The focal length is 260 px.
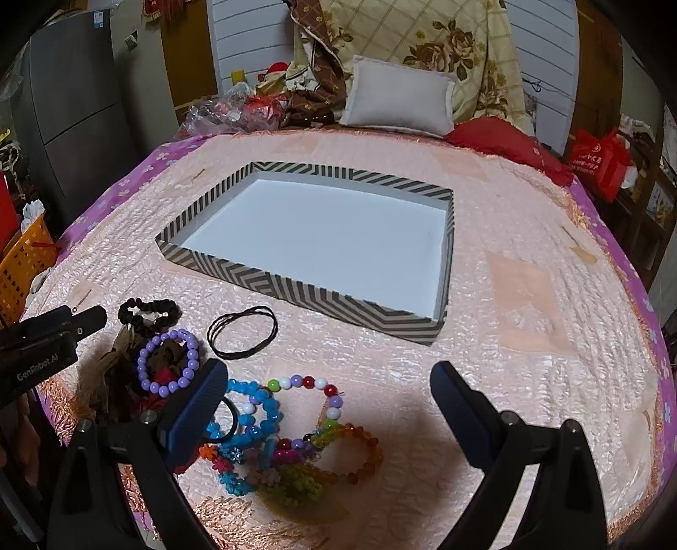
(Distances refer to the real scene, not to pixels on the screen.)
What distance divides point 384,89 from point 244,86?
0.574 m

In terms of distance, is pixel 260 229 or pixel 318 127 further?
pixel 318 127

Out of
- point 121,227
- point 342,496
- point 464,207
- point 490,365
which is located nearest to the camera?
point 342,496

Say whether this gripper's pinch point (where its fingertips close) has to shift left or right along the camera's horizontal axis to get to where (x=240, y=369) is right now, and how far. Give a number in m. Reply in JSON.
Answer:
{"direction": "left", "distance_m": 0.072}

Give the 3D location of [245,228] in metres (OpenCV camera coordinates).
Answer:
(-0.107, -0.080, 0.323)

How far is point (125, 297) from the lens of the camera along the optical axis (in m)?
0.258

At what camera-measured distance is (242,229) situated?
32.2 centimetres

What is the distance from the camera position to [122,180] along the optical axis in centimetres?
56.9

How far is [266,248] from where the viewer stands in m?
0.293

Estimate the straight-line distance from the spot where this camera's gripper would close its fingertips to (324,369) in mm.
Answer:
73

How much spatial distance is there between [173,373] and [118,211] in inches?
19.08

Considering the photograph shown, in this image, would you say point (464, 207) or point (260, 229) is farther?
point (464, 207)

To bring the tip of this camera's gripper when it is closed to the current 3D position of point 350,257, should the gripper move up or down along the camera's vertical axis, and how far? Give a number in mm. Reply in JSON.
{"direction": "up", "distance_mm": 71}

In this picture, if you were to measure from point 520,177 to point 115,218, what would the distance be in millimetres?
907

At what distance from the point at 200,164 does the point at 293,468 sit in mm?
653

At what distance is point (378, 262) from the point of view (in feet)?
0.880

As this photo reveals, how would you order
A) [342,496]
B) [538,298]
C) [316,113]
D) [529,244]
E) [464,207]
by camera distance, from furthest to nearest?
[316,113] > [464,207] > [529,244] > [538,298] > [342,496]

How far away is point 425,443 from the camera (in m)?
0.152

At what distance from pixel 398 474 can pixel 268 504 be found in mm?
91

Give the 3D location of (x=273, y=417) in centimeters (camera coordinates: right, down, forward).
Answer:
(-3.7, 8.8, 16.1)

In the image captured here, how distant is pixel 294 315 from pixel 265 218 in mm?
166

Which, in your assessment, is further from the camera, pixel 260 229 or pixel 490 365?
pixel 260 229

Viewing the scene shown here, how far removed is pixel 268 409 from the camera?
6.56 inches

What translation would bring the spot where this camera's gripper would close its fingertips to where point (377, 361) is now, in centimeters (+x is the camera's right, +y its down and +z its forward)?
(4.0, 2.0, 7.0)

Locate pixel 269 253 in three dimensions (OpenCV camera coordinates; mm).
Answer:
(-64, -41, 287)

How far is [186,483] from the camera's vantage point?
13.2 centimetres

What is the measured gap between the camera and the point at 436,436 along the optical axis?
0.504 feet
